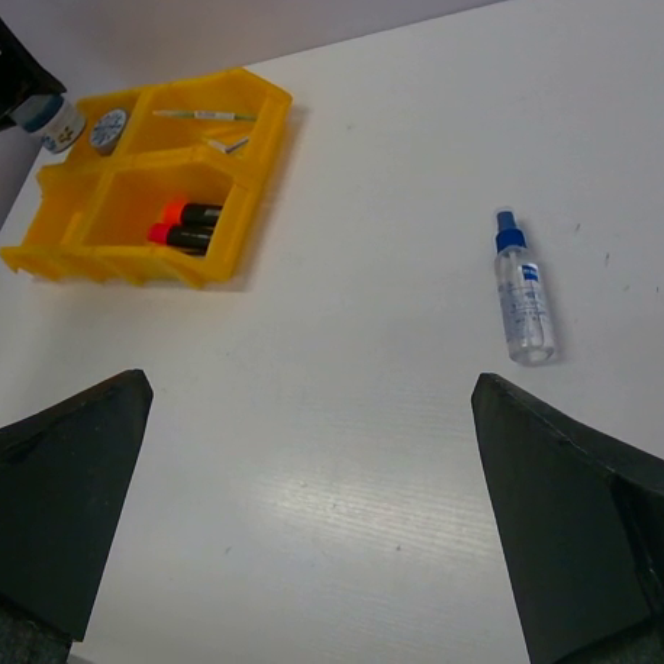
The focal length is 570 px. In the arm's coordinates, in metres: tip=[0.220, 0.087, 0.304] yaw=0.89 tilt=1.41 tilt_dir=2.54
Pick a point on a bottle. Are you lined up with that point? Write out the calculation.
Bottle: pixel (528, 326)
Where the gripper would land if lowered straight down: (517, 536)
Error right in the image ~ 0.033 m
Error up in the image ~ 0.135 m
Image right, in the arm's axes = (cos(yaw), sin(yaw)) = (cos(0.89), sin(0.89)) = (0.629, 0.777)
Image up, in the arm's axes = (-sin(yaw), cos(yaw)) = (-0.777, 0.629)
Move = error right * image right + error up * image up = 0.033 * (0.629, 0.777) + 0.135 * (-0.777, 0.629) = (-0.084, 0.111) m
Goal = tip + move = (0.220, 0.087) + (-0.084, 0.111) = (0.136, 0.198) m
Length of the move = sqrt((-0.084)**2 + 0.111**2) = 0.139 m
Lined up (within 0.02 m)? 0.139 >= 0.02, so no
